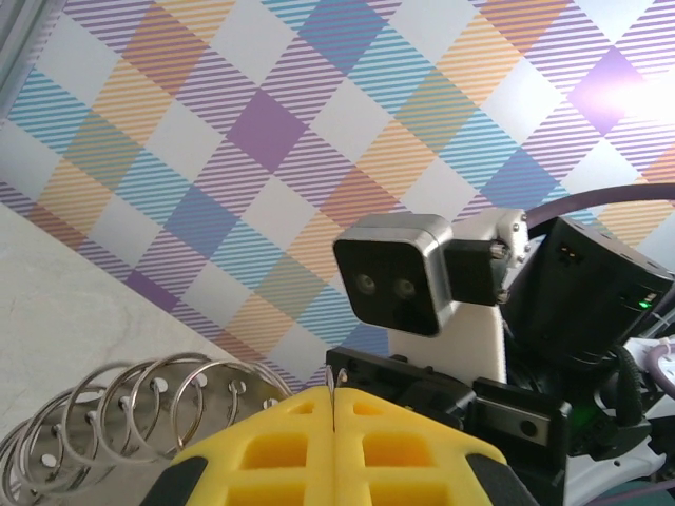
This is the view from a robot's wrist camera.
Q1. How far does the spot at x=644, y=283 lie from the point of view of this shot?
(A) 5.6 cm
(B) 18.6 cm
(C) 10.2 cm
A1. (B) 18.6 cm

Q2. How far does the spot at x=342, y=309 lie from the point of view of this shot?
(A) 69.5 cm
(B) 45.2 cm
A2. (A) 69.5 cm

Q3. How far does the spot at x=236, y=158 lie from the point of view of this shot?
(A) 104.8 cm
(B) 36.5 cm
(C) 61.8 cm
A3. (C) 61.8 cm

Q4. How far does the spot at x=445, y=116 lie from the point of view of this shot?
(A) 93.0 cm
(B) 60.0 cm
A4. (B) 60.0 cm

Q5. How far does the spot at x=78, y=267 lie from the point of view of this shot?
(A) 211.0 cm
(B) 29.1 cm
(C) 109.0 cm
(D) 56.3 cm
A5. (D) 56.3 cm

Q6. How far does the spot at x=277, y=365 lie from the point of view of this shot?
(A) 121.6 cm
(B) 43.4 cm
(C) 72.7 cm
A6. (C) 72.7 cm

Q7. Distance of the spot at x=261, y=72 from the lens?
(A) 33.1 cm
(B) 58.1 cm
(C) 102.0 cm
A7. (B) 58.1 cm

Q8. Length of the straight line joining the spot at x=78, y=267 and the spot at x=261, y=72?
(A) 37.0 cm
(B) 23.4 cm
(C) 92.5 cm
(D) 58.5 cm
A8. (A) 37.0 cm

